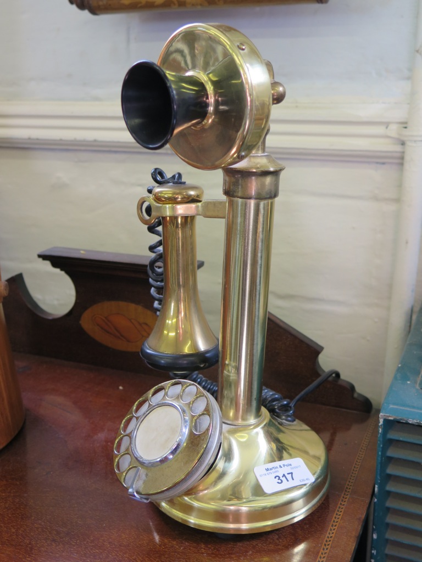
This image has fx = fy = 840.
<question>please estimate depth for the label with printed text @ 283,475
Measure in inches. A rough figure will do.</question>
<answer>About 21 inches</answer>
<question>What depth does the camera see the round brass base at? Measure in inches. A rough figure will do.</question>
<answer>About 21 inches</answer>
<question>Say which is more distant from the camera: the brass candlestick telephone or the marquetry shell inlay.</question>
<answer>The marquetry shell inlay</answer>
